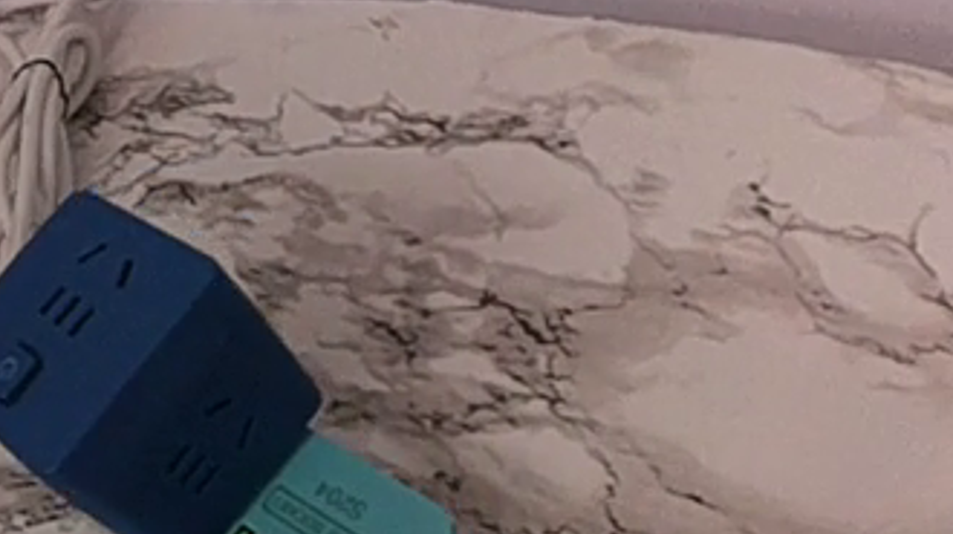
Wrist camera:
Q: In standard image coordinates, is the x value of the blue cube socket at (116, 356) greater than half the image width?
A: no
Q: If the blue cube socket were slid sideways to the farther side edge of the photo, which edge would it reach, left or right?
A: right
